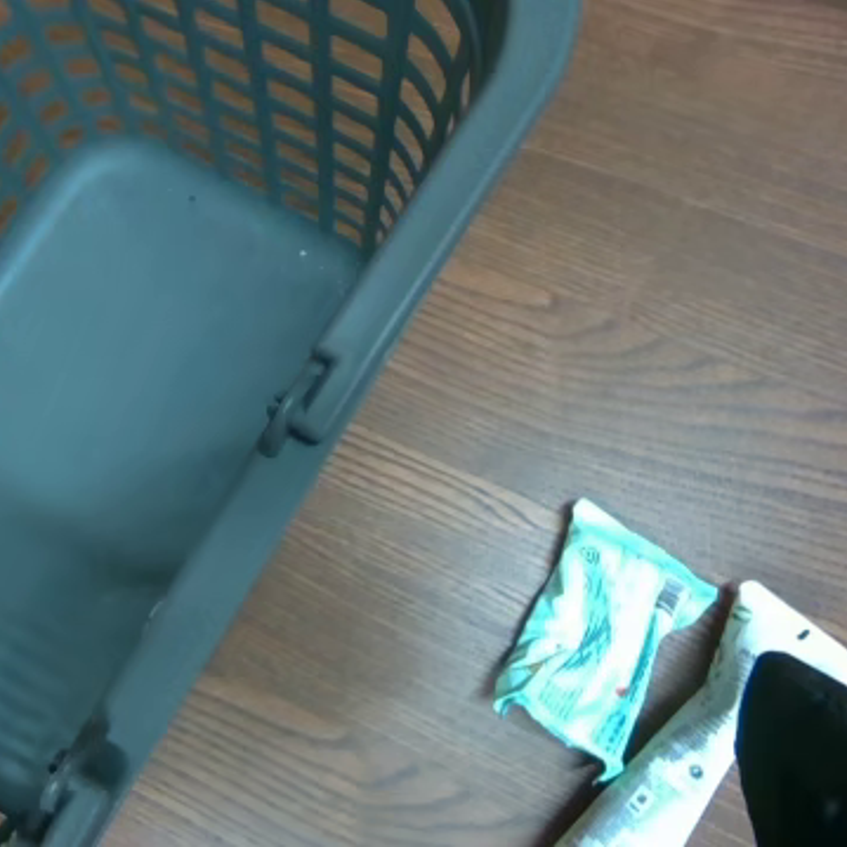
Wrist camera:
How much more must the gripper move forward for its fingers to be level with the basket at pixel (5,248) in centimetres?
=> Approximately 39.5 centimeters
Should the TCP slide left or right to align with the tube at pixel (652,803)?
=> Right
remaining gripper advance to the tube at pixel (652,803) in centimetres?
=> Approximately 18.3 centimeters
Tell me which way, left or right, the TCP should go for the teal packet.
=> Right
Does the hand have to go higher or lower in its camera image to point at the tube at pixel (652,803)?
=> Down
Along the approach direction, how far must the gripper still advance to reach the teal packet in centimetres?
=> Approximately 25.3 centimeters
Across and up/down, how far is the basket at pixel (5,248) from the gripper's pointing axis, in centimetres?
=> Left 19.4 centimeters / down 3.6 centimeters
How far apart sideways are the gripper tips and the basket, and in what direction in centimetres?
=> Left 19.4 centimeters
